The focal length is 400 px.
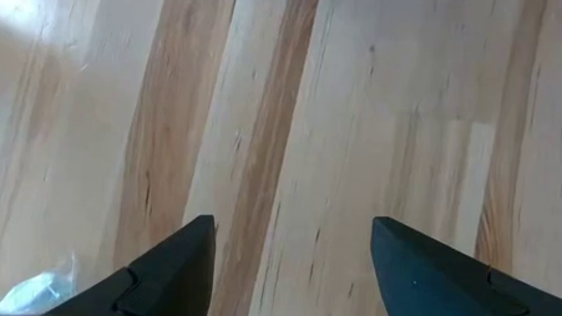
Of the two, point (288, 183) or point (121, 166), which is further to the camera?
point (121, 166)

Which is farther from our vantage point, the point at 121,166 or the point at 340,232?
the point at 121,166

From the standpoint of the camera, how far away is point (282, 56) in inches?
8.07

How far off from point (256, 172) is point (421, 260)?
0.411 ft

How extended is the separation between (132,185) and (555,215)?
0.635 ft

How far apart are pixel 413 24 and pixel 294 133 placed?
0.245 ft

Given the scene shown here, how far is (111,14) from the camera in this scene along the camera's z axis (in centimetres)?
23.4

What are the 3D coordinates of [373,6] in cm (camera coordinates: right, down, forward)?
(4.4, -7.3, 19.9)

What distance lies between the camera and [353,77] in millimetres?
195

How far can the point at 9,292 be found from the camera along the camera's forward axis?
197 mm

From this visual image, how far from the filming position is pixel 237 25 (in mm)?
214

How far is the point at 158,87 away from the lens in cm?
21.8

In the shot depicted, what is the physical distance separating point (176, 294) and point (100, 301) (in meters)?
0.015

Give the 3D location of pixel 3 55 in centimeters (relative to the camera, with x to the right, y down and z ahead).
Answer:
(-17.9, -6.6, 24.8)

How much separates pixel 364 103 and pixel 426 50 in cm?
3.7

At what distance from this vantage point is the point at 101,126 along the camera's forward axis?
22.2 centimetres

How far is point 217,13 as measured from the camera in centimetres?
21.8

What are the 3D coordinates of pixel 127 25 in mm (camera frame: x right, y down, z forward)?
(-89, -77, 230)

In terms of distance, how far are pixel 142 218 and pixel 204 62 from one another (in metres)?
0.089

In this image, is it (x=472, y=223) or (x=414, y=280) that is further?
(x=472, y=223)

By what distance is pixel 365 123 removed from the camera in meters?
0.190

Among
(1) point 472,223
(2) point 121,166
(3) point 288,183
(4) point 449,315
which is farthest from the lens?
(2) point 121,166

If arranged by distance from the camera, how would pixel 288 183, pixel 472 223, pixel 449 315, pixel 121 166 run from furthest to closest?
1. pixel 121 166
2. pixel 288 183
3. pixel 472 223
4. pixel 449 315
